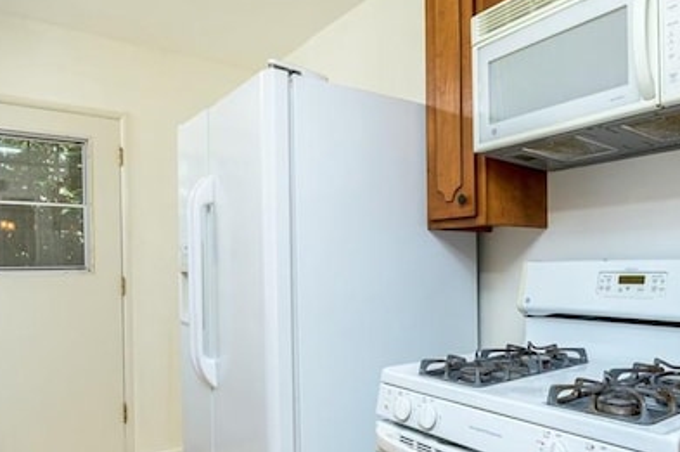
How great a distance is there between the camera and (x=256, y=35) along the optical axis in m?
3.20

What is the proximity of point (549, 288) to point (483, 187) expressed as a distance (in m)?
0.37

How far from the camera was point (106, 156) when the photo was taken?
3.29m

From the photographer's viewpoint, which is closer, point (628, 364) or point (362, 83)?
point (628, 364)

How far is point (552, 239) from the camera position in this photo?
1.75 metres

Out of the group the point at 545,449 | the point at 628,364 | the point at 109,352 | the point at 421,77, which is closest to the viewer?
the point at 545,449

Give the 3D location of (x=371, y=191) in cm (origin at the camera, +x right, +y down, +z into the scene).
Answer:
(10, -11, 172)

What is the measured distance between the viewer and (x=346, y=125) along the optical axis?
1.69 metres

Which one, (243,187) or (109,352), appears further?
(109,352)

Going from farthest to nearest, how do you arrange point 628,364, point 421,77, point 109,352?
point 109,352
point 421,77
point 628,364

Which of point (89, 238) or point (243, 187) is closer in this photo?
point (243, 187)

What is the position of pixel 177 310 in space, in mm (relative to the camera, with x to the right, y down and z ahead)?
(-957, 517, 3418)

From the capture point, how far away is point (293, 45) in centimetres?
331

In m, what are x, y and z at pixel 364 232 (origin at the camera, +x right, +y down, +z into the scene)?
(0.08, 0.02, 1.69)

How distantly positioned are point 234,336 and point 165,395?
6.06 ft

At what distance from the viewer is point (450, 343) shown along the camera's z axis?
185cm

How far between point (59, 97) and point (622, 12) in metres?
2.89

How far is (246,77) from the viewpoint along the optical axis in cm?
374

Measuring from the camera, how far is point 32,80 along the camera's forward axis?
3.12 metres

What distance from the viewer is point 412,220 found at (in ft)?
5.90

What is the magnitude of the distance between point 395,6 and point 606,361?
1.86 m

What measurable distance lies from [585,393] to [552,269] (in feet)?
2.25

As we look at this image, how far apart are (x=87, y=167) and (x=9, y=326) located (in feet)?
3.01
